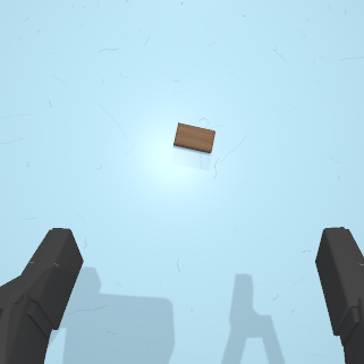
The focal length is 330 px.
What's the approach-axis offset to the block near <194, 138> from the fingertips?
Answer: 145mm in the pointing direction.
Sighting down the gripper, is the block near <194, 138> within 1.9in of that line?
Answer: Yes
